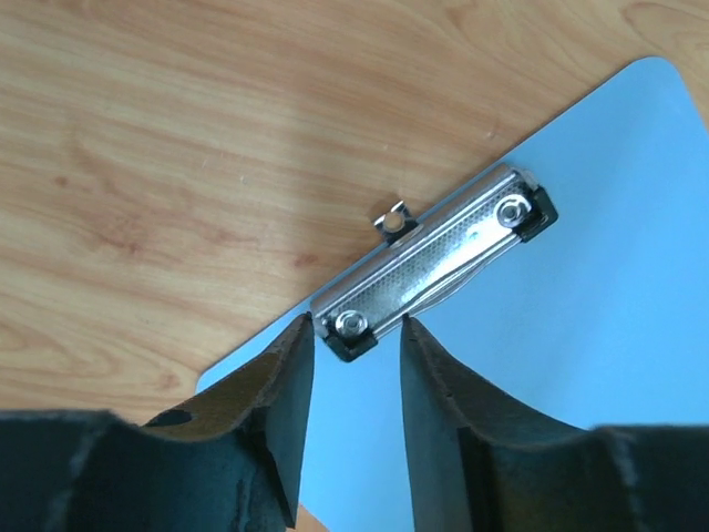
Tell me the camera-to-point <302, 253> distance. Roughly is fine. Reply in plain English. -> Its depth is about 0.18 metres.
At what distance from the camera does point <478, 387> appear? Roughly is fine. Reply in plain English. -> Approximately 0.09 metres.
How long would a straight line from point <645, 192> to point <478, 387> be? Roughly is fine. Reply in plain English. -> Best guess: 0.13 metres.
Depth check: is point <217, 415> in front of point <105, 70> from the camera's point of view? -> Yes
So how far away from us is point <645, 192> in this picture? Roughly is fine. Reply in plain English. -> About 0.18 metres from the camera.
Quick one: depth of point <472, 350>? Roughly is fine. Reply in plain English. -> Around 0.19 metres.
